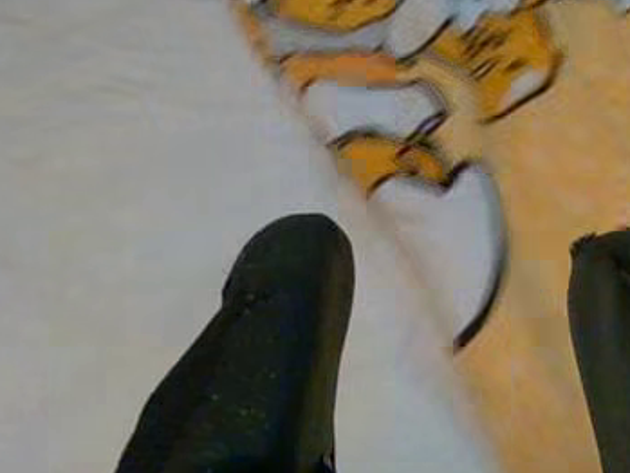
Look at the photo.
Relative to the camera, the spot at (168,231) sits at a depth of 46.7 centimetres.
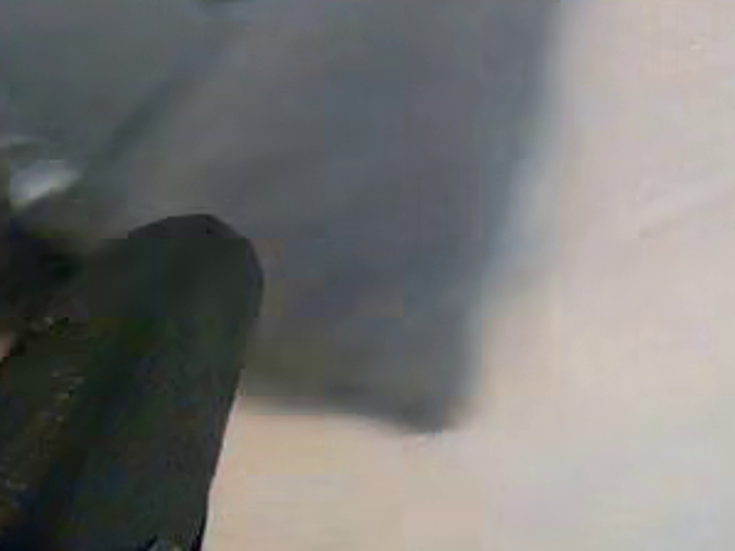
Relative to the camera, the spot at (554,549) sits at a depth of 34.4 centimetres.
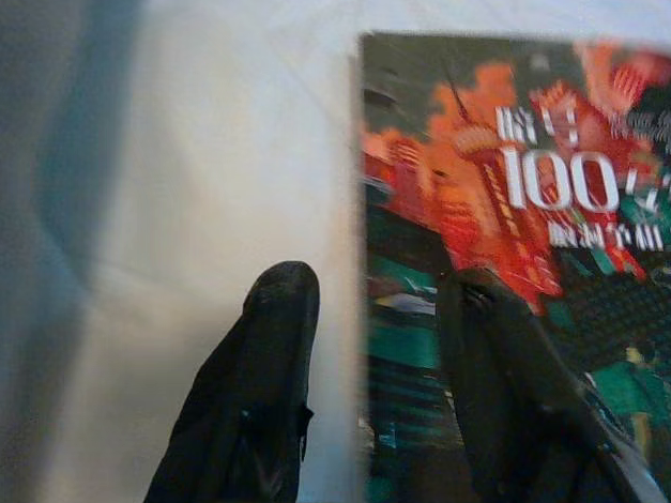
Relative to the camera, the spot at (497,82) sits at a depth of 18.0 centimetres.
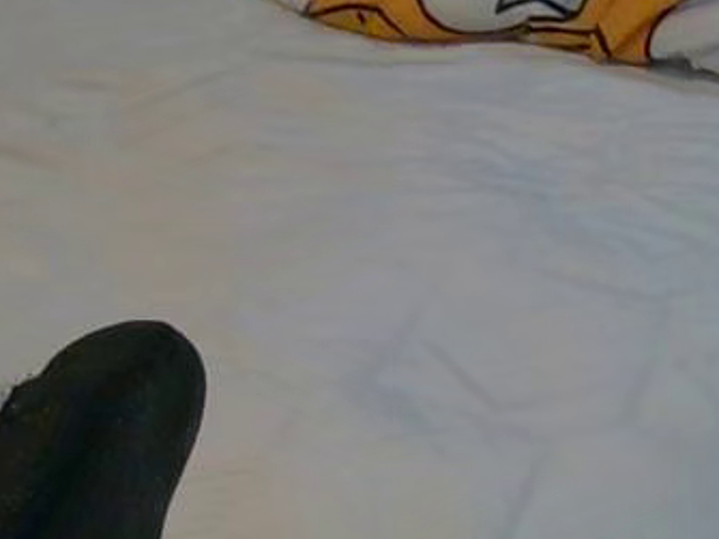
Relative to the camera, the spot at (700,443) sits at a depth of 36.6 centimetres.
